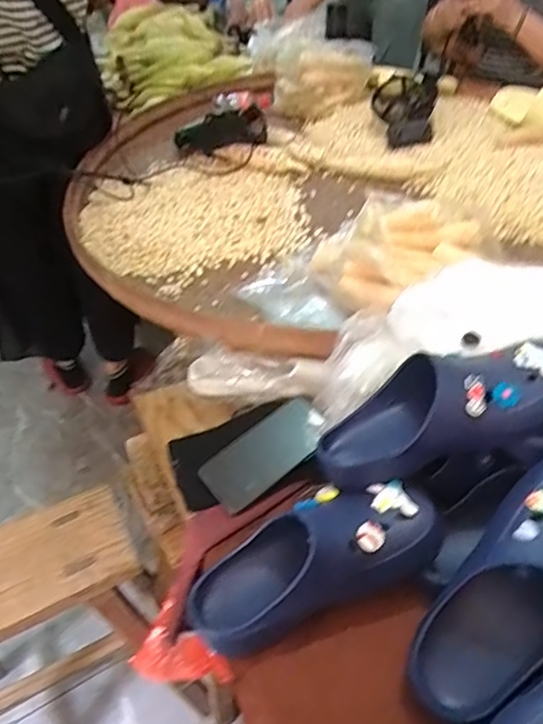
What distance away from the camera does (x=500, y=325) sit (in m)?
0.69

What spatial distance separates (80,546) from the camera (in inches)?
32.93

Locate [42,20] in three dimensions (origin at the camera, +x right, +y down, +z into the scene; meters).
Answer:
(-0.441, -0.658, 1.085)

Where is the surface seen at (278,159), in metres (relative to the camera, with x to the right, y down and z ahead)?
(0.016, -0.472, 1.311)

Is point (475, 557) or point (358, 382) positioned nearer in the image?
point (475, 557)

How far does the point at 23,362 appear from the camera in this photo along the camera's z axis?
6.185ft

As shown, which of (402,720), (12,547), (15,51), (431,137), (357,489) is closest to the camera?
(402,720)

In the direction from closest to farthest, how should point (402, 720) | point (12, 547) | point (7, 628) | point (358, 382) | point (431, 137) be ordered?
point (402, 720) → point (358, 382) → point (7, 628) → point (12, 547) → point (431, 137)

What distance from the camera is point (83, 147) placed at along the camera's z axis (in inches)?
51.54

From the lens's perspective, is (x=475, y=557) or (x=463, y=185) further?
(x=463, y=185)

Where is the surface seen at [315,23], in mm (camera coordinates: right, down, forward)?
(136, -1060, 1763)

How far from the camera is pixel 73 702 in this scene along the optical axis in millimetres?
1144

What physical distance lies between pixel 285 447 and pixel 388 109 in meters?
1.10

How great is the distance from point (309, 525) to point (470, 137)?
1.17 m

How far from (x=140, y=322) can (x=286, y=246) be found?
3.128 ft

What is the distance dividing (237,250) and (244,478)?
20.77 inches

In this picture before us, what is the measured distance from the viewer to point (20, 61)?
1193mm

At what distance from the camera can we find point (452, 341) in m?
0.69

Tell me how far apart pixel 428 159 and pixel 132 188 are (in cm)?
67.8

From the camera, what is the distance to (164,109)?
1661mm

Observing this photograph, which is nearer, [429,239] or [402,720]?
[402,720]

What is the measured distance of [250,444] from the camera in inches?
28.10

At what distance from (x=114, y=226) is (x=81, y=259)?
9.24 inches
